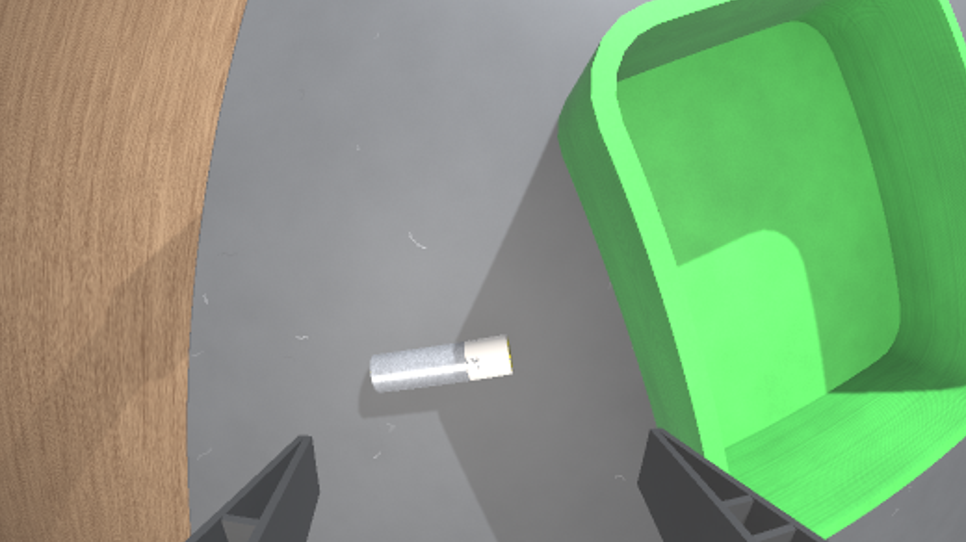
**Question:** If the hand keeps moving straight where it points, how far until the fingertips are level with the bin at (x=801, y=223)?
**Answer:** 66 millimetres.

**Question:** Please tell me the depth of the battery at (x=441, y=364) as seen from the camera.
**Answer:** 164 millimetres.

**Question:** How far across, left or right, is the battery at (x=441, y=364) from the jaws?
**Answer:** Left by 9 millimetres.

**Question:** I need to center on the bin at (x=801, y=223). Shift left or right?
**Answer:** Right.

**Question:** Based on the wrist camera, what up or down move of the end effector aligns it with the bin at (x=801, y=223)?
**Answer:** Up by 43 millimetres.

